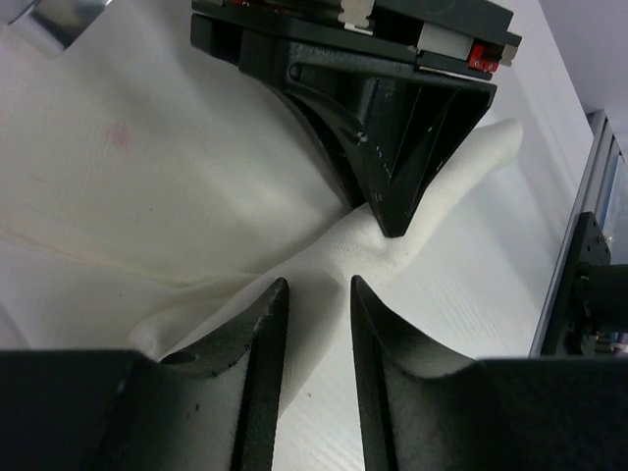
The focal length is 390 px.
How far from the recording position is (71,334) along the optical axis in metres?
0.121

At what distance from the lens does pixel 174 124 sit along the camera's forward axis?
152 mm

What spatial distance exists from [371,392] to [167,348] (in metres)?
0.082

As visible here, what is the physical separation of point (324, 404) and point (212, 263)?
0.278 ft

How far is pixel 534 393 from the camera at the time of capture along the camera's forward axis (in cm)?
3.2

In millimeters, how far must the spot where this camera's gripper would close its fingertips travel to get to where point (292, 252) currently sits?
33

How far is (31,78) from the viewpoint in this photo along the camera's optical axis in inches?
4.90

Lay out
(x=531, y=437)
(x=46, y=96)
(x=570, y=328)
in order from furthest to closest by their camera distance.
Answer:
1. (x=570, y=328)
2. (x=46, y=96)
3. (x=531, y=437)

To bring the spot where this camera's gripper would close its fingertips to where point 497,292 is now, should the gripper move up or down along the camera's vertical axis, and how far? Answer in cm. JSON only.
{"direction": "down", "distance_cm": 2.4}

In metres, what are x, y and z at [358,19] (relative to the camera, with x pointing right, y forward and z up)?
(0.009, 0.092, 0.052)

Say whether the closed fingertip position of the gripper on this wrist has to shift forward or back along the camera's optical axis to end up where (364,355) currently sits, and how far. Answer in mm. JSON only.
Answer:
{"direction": "back", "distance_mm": 49}

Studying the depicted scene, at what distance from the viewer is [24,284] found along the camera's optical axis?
116mm

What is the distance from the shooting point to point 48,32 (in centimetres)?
7.8

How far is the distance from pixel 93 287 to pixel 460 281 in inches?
8.56

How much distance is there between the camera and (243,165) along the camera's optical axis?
6.66 inches

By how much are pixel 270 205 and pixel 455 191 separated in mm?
106

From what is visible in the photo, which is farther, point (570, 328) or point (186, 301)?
point (570, 328)

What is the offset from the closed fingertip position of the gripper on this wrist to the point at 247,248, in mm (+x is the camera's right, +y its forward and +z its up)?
(-29, 15, 14)

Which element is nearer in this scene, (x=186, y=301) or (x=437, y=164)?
(x=186, y=301)

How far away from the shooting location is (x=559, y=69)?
1.458 feet

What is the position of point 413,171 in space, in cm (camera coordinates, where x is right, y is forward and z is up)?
(4.1, 16.5, 2.8)

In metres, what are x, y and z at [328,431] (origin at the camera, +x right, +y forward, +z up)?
(0.004, 0.177, -0.090)

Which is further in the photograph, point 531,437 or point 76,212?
point 76,212

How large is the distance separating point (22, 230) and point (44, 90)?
47 millimetres

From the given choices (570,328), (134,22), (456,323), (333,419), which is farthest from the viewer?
(570,328)

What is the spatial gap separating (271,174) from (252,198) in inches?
0.63

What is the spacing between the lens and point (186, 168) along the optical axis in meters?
0.153
